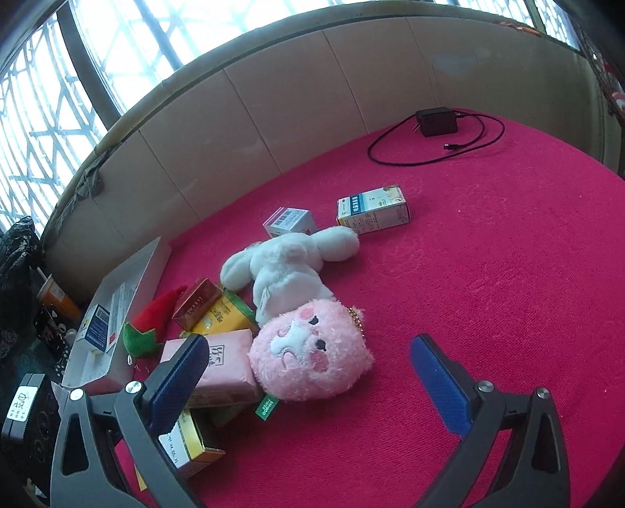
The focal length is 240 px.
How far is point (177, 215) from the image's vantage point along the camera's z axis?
1.483 feet

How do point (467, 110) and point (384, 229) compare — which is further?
point (467, 110)

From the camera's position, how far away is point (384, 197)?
21.9cm

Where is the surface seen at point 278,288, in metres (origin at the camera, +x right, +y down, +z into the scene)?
(-0.020, 0.016, 0.159)

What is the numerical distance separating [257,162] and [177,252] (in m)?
0.23

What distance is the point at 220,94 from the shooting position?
332mm

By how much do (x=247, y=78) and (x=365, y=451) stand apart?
512mm

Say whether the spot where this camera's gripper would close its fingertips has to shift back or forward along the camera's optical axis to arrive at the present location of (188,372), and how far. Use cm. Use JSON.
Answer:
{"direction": "back", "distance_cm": 4.4}

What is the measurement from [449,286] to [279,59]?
444mm

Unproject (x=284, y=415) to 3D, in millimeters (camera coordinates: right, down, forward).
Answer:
(-17, 104, 140)

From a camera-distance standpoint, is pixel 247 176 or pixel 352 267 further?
pixel 247 176

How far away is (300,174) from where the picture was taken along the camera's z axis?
415 millimetres

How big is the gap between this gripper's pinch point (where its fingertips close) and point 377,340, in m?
0.06

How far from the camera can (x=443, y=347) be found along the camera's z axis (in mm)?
129

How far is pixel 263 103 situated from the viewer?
36.2cm

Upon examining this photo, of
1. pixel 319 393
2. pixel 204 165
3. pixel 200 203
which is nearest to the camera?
pixel 319 393

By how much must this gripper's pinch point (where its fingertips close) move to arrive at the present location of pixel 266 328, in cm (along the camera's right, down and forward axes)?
(-2.8, 0.4, 1.7)

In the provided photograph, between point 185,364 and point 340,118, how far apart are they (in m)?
0.47

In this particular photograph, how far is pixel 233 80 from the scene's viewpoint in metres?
0.32

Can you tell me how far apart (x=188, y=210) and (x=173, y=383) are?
0.46 metres

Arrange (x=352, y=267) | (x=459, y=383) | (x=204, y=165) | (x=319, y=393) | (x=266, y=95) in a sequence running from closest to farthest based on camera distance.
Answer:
1. (x=459, y=383)
2. (x=319, y=393)
3. (x=352, y=267)
4. (x=266, y=95)
5. (x=204, y=165)

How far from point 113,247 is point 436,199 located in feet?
2.16

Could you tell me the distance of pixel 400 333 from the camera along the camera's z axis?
0.493 ft

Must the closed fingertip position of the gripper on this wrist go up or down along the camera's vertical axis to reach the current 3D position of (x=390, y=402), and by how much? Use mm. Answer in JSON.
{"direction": "down", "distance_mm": 47}

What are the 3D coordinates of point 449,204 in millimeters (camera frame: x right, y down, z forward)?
(143, -60, 209)

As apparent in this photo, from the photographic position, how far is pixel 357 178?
0.32 meters
